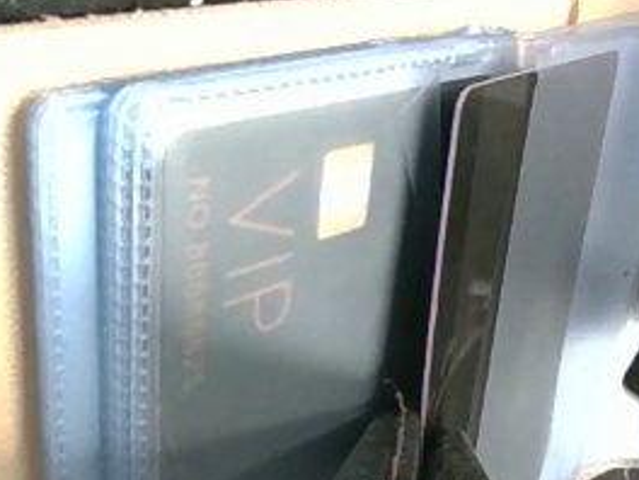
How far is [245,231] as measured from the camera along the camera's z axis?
0.383ft

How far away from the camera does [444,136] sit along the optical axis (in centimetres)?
13.6

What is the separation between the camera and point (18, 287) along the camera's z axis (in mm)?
106

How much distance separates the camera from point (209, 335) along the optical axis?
0.387 ft

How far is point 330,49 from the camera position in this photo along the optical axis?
0.127m

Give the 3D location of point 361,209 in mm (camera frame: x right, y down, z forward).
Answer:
(6, -4, 129)

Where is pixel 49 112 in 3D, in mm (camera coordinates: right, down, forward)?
(-24, -12, 100)

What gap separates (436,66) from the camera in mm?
132

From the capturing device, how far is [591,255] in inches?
6.86

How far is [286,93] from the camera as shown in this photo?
0.116m

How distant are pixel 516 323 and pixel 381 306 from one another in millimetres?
32

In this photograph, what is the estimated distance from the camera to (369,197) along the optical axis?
12.9 centimetres

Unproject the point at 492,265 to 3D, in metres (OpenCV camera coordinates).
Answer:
(0.025, 0.004, 0.149)

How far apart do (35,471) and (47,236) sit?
0.027 m

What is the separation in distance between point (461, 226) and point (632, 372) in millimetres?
47

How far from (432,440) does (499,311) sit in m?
0.031
